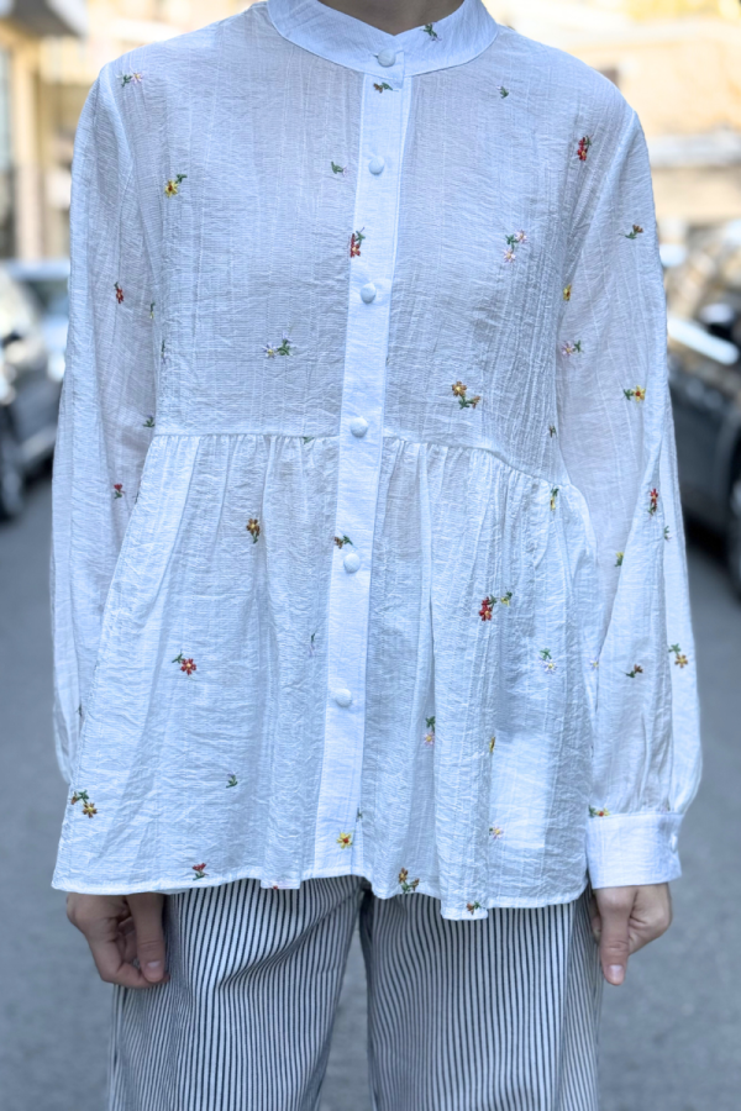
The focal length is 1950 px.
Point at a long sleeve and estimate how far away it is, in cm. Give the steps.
Location: (631, 519)
Edges: (625, 111), (644, 883)
Size in the image = sqrt((644 - 625)^2 + (883 - 111)^2) = 772 px
Physical size: about 59.5 cm
Depth = focal length * physical size / size in the image = 1950 * 59.5 / 772 = 150.3 cm
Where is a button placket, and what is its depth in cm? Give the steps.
Location: (358, 457)
Edges: (334, 864), (395, 62)
Size in the image = sqrt((395 - 334)^2 + (864 - 62)^2) = 804 px
Physical size: about 58.8 cm
Depth = focal length * physical size / size in the image = 1950 * 58.8 / 804 = 142.6 cm
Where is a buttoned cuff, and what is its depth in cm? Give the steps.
Location: (632, 849)
Edges: (587, 856), (677, 842)
Size in the image = sqrt((677 - 587)^2 + (856 - 842)^2) = 91 px
Physical size: about 7.0 cm
Depth = focal length * physical size / size in the image = 1950 * 7.0 / 91 = 150.0 cm
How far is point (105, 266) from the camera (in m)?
1.467
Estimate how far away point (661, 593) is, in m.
1.501
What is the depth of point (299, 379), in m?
1.424
